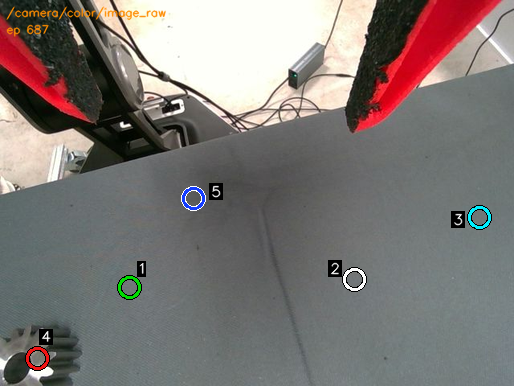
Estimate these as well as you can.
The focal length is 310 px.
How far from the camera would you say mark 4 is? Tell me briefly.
The distance between the lens and mark 4 is 16.3cm.

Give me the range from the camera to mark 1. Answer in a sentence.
The distance between the camera and mark 1 comes out to 19.8cm.

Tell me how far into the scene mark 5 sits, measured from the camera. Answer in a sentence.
From where the picture was taken, mark 5 is about 22.2cm away.

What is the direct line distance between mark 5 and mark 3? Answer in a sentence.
In the real scene, mark 5 and mark 3 are separated by 18.8cm, point to point.

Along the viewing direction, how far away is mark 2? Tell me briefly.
The camera is separated from mark 2 by 18.7cm.

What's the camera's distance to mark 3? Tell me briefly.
The picture puts mark 3 at a depth of 19.6cm.

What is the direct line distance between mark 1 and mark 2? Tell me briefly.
Going straight from mark 1 to mark 2 covers 14.1cm.

